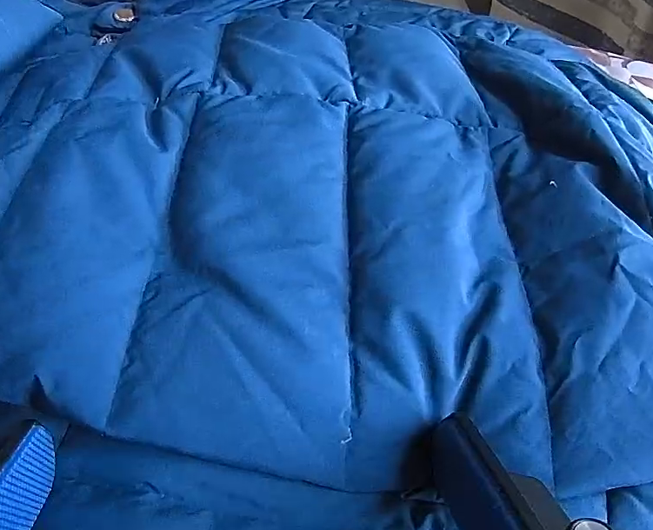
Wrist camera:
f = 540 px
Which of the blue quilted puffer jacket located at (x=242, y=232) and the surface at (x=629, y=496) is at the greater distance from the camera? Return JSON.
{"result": "blue quilted puffer jacket located at (x=242, y=232)"}
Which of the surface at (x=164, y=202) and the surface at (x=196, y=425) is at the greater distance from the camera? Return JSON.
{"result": "surface at (x=164, y=202)"}
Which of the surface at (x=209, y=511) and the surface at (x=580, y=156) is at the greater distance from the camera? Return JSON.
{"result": "surface at (x=580, y=156)"}
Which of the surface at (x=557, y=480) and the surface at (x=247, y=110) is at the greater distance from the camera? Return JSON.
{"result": "surface at (x=247, y=110)"}
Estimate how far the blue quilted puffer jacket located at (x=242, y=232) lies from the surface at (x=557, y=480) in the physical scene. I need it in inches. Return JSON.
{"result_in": 3.6}
